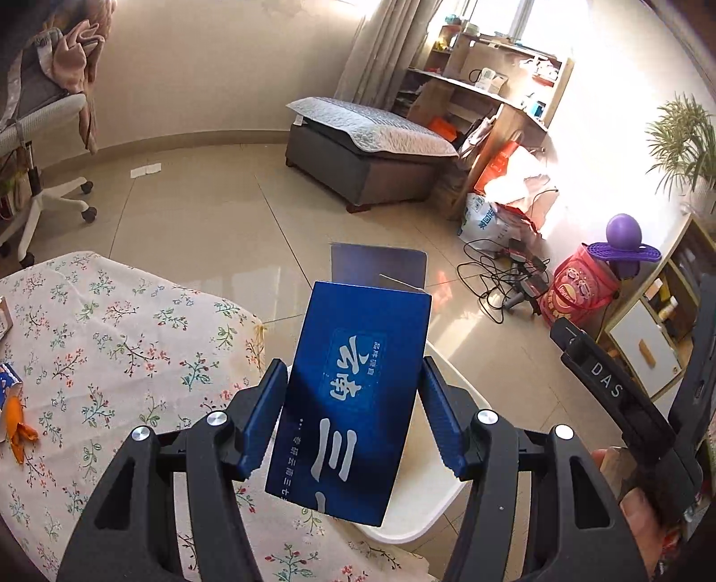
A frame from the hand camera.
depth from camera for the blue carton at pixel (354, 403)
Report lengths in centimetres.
9.7
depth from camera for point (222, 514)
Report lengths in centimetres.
3.9
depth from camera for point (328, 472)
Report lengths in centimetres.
8.7
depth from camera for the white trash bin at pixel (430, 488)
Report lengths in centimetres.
26.7
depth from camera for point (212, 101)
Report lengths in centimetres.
113.7
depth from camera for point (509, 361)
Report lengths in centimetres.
75.6
